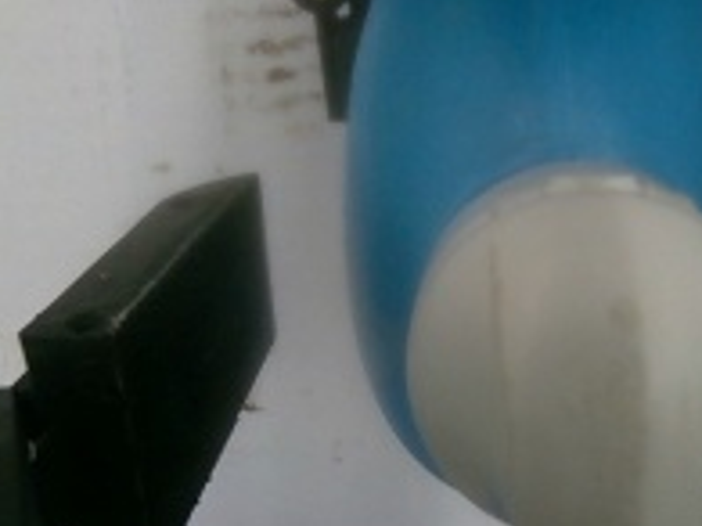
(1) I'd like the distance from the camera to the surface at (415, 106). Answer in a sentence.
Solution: The surface at (415, 106) is at a depth of 88 millimeters.
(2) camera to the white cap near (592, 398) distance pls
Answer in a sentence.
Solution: The distance from the camera to the white cap near (592, 398) is 60 millimeters.
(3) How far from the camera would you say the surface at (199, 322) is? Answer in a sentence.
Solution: The picture puts the surface at (199, 322) at a depth of 88 millimeters.
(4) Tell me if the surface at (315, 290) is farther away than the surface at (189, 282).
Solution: Yes
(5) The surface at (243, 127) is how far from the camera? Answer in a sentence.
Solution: The camera depth at the surface at (243, 127) is 308 millimeters.
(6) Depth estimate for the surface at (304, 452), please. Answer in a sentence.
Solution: Looking through the camera, the surface at (304, 452) is about 336 millimeters away.
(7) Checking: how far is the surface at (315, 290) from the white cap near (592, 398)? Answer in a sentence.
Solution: Measured in 3D, the distance from the surface at (315, 290) to the white cap near (592, 398) is 261 millimeters.
